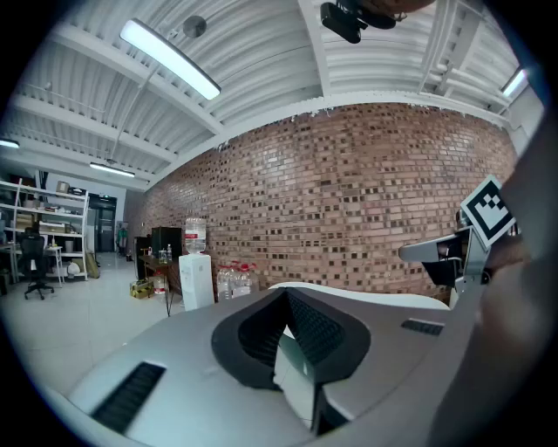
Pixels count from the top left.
The distance from the camera to the surface at (264, 147) is 1.48 meters.
The distance from the camera to the surface at (304, 274) is 1.18 meters.
The distance from the camera to the surface at (259, 257) is 1.37 meters.
The distance from the camera to the surface at (175, 207) is 2.12 meters.
The distance from the camera to the surface at (396, 271) is 0.89 meters.
